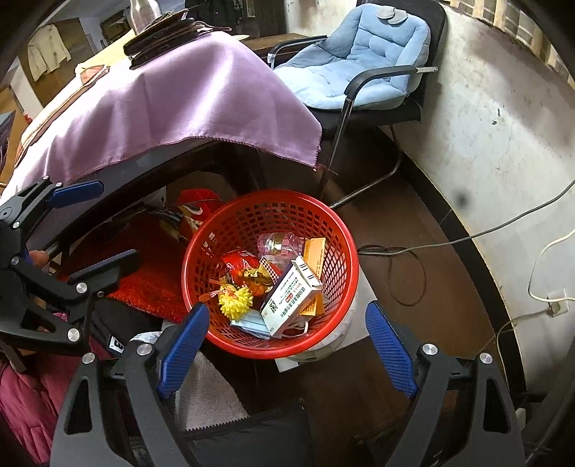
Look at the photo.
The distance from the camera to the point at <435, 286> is 30 in.
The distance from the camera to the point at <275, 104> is 8 in.
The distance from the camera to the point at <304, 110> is 9 in.
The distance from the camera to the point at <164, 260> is 16 in.
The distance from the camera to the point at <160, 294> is 13 in.
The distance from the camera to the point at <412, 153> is 33 in.
